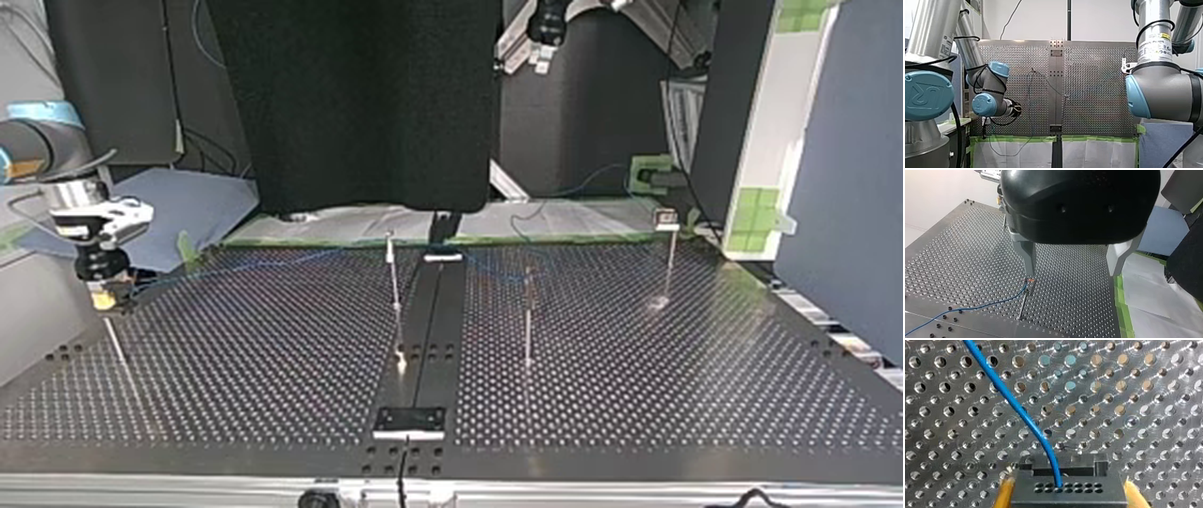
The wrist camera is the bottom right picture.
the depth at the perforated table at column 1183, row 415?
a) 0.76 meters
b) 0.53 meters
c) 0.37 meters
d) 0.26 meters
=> d)
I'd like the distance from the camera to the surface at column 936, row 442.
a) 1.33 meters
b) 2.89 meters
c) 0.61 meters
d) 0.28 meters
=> d)
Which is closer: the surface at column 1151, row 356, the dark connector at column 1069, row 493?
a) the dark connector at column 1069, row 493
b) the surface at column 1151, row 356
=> a)
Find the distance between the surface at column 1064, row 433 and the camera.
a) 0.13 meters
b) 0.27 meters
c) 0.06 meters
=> b)
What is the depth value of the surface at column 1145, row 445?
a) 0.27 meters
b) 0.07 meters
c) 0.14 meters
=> a)
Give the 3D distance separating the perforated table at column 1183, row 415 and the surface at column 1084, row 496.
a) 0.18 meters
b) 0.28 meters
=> a)
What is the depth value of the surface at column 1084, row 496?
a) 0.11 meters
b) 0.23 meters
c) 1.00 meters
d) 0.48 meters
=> a)
